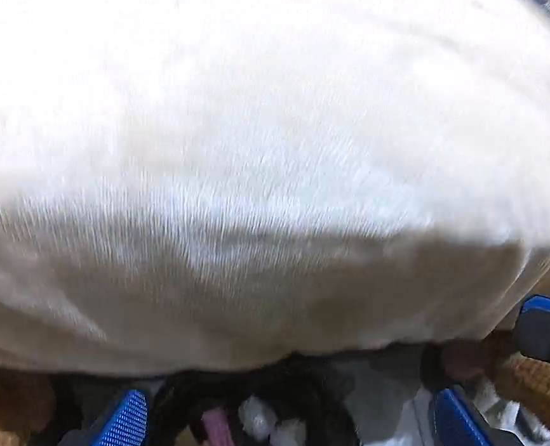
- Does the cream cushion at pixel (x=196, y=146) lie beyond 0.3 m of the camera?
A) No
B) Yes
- A
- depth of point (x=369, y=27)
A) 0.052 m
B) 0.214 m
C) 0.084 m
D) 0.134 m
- B
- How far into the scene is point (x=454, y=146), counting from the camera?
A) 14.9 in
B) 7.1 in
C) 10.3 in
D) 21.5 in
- B
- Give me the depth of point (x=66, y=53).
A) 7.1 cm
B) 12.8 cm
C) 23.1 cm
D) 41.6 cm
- B
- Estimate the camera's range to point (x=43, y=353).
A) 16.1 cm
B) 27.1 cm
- A
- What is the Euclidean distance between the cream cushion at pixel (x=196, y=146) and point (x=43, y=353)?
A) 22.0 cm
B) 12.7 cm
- B
